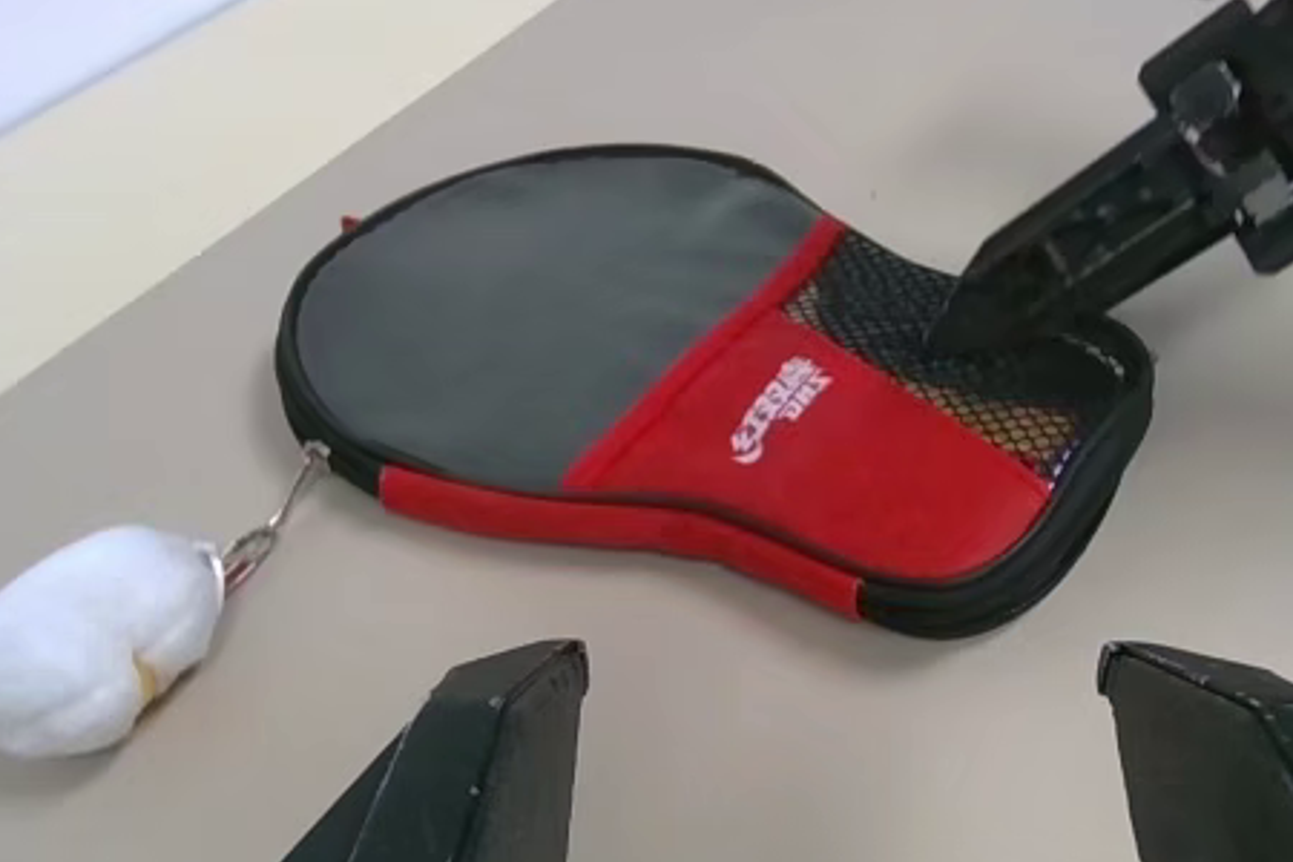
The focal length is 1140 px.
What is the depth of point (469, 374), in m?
0.318
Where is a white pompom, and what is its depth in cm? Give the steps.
Position in the image: (99, 627)
Endpoints: (24, 575), (150, 696)
Span in the image = √((150 − 24)² + (696 − 575)²) = 175 px
Actual span ≈ 3.7 cm
Distance from the camera = focal length × actual span ÷ span in the image = 1140 × 3.7 ÷ 175 = 24.1 cm
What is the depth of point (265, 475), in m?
0.310
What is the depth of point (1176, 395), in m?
0.298
